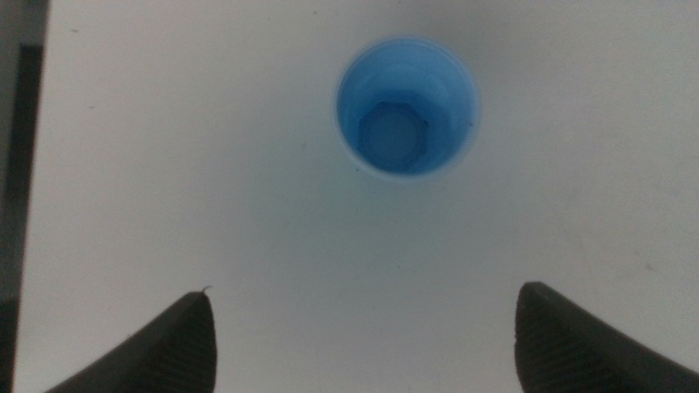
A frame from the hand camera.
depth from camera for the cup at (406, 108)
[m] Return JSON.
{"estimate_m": 0.311}

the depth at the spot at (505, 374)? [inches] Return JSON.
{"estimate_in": 11.9}

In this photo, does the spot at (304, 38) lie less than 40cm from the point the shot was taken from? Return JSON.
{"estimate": true}

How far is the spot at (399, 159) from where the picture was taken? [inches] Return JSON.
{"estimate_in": 12.2}

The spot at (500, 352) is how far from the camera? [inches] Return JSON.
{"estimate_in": 11.9}

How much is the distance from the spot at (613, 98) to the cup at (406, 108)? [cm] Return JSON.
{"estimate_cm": 12.9}

